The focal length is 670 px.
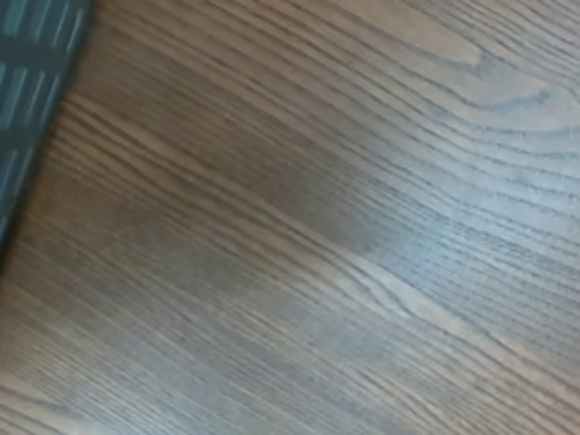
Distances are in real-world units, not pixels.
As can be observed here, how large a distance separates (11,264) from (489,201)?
26.4 cm

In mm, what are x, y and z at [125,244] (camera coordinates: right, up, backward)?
(-91, -15, -363)

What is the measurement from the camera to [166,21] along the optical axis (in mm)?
350

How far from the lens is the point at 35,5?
26.0cm

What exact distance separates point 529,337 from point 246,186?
0.569 feet

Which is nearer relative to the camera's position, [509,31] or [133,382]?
[509,31]

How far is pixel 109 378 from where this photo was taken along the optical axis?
37.2cm

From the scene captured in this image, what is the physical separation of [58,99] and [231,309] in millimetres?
144

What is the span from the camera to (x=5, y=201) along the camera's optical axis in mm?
317

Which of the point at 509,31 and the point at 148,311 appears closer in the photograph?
the point at 509,31

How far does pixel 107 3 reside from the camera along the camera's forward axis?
351mm

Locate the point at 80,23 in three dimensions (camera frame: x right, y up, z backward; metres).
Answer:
(-0.103, 0.095, -0.329)

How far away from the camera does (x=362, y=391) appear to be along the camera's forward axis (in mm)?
365

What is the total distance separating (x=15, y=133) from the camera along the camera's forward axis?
29.3cm

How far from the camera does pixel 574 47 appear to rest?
341 mm

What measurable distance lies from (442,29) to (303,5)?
0.235ft

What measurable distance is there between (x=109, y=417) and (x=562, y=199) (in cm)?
27.7

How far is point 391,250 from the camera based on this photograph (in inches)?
14.03

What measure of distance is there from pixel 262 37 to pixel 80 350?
19.9cm

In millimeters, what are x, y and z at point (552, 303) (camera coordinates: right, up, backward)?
(140, -46, -355)
